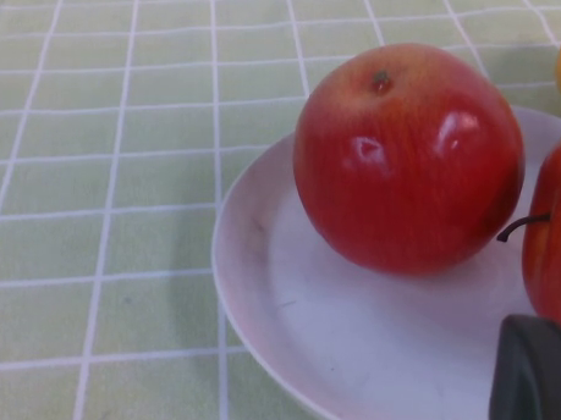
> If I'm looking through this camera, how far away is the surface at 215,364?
Its depth is about 0.257 meters.
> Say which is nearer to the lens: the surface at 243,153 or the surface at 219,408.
The nearer one is the surface at 219,408.
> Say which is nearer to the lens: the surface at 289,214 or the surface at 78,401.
Closer: the surface at 78,401
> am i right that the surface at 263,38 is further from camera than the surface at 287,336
Yes.
